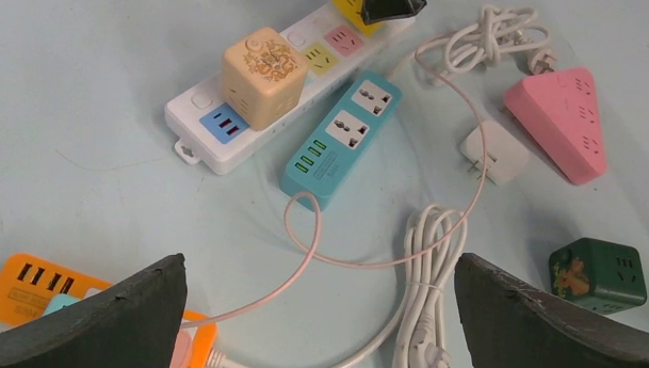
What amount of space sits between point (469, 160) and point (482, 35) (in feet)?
0.475

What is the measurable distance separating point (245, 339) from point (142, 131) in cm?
21.4

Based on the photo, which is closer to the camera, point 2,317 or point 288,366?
point 2,317

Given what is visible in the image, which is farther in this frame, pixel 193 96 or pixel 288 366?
pixel 193 96

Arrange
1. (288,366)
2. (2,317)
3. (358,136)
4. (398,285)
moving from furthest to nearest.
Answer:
(358,136)
(398,285)
(288,366)
(2,317)

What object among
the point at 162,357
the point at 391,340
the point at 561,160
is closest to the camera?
the point at 162,357

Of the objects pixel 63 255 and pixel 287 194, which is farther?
pixel 287 194

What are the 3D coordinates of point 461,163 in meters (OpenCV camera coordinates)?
(0.147, -0.021, 0.492)

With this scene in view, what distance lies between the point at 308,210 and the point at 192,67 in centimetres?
19.2

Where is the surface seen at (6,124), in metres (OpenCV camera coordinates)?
(-0.280, -0.052, 0.403)

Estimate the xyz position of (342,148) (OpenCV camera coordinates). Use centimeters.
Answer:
(1.7, -3.2, 43.0)

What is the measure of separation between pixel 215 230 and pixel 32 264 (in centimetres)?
13.8

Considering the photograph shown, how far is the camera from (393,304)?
0.402 metres

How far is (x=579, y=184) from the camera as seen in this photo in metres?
0.506

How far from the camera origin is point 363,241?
0.425 meters

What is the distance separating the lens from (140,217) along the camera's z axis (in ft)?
1.280

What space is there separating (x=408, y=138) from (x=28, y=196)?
0.359 m

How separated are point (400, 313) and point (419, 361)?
0.162 ft

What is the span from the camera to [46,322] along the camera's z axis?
0.089 m

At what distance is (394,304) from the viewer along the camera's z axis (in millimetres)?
403

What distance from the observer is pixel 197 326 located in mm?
330

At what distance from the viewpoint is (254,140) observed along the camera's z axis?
16.33 inches

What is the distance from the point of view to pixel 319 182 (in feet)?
1.340
